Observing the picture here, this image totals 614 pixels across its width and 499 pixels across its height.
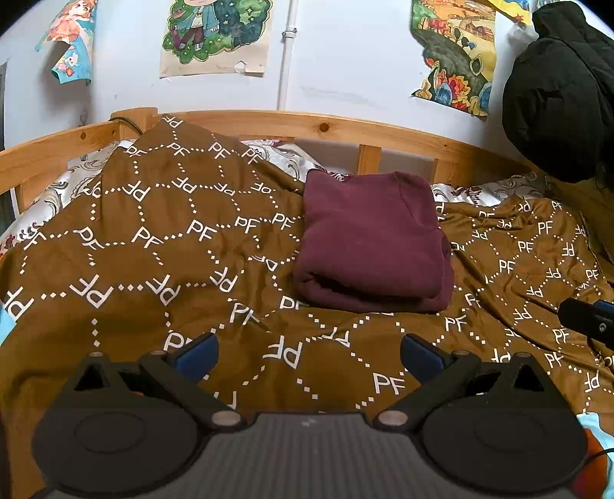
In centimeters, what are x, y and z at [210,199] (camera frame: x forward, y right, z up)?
(35.7, -13.4, 8.9)

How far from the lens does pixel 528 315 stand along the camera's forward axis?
12.59 inches

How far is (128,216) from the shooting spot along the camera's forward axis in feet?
0.892

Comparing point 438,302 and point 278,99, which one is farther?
point 278,99

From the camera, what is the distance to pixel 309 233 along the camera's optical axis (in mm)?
321

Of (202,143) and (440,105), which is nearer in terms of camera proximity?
(202,143)

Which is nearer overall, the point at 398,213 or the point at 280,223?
the point at 398,213

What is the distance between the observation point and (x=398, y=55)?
1.686 feet

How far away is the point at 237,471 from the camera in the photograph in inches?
1.62

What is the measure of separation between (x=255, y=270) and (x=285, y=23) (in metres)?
0.571

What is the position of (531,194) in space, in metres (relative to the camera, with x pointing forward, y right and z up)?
(0.479, 0.493, 0.161)

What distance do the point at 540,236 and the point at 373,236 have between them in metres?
0.371

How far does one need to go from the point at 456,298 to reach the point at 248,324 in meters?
0.273

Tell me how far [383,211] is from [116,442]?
0.381 metres

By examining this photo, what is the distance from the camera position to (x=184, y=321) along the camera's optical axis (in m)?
0.241

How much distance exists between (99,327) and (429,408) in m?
0.226

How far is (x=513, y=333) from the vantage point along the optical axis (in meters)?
0.300

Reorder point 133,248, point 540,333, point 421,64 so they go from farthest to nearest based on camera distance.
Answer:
point 421,64, point 540,333, point 133,248

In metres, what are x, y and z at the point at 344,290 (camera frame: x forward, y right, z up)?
(0.302, 0.036, -0.026)

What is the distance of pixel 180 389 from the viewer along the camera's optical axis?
0.069m

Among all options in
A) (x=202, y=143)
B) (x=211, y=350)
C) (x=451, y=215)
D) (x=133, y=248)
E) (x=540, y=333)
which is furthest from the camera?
(x=451, y=215)

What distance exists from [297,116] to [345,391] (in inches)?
20.51

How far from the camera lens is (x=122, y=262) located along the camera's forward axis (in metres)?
0.223
